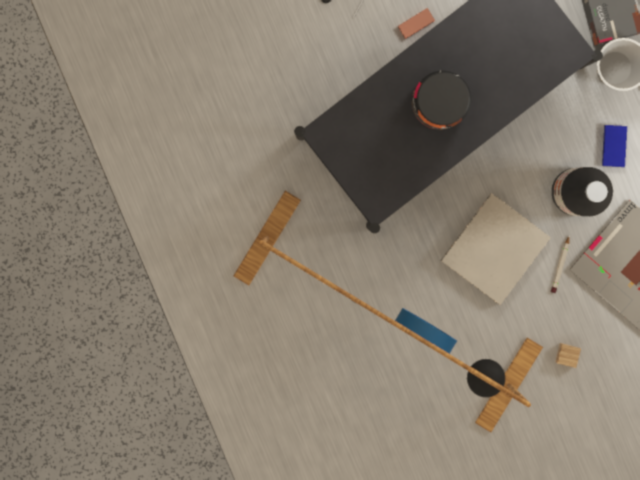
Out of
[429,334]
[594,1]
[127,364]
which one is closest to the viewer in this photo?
[429,334]

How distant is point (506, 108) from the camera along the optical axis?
353.5cm

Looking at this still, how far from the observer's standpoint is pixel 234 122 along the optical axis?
3789mm

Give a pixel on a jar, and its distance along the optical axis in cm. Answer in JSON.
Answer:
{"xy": [441, 100], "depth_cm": 342.3}

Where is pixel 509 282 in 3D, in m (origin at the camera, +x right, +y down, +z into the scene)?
(0.300, 0.067, 3.764)

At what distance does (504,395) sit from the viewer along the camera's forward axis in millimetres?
3786

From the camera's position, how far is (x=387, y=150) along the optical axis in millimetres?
3536

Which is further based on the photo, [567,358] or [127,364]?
[127,364]

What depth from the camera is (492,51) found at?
353.3 centimetres

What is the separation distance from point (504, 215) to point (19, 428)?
1286mm

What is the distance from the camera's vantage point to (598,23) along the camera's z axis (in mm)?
3709

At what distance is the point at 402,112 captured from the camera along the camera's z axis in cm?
353.5

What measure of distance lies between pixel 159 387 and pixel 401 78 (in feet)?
4.179

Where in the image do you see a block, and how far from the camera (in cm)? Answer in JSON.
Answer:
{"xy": [416, 23], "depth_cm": 376.5}

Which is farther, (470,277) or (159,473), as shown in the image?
(159,473)

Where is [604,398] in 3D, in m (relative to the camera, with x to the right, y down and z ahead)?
(0.455, 0.253, 3.798)

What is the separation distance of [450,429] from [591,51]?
670 mm

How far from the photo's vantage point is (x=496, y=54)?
3533mm

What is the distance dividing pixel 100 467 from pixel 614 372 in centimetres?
123.4
